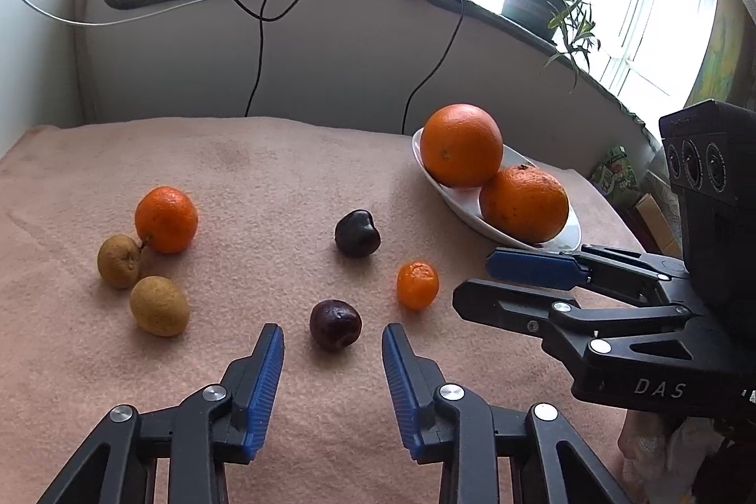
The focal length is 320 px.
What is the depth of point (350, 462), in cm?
11.0
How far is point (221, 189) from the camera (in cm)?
21.0
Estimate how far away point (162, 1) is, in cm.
26.4
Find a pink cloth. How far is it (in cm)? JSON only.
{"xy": [288, 477], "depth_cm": 10.1}
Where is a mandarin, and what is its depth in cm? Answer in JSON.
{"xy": [166, 219], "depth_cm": 15.0}
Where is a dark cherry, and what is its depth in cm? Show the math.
Pixel: (336, 324)
Edge pixels: (309, 325), (361, 325)
Size in the image = 361 - 309 = 52 px
Physical size ≈ 2.4 cm
Depth = focal length × physical size / size in the image = 320 × 2.4 / 52 = 14.8 cm
